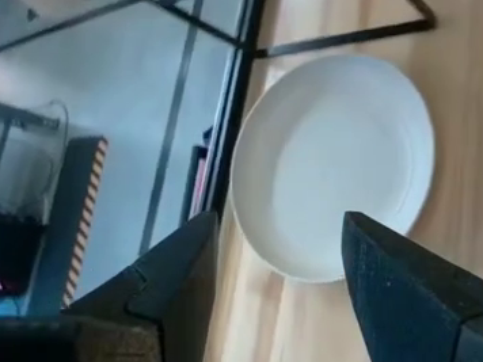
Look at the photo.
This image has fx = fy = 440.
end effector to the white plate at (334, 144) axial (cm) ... 28.5
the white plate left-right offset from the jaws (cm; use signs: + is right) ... +7.0
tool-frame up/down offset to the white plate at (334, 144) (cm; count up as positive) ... -7.2
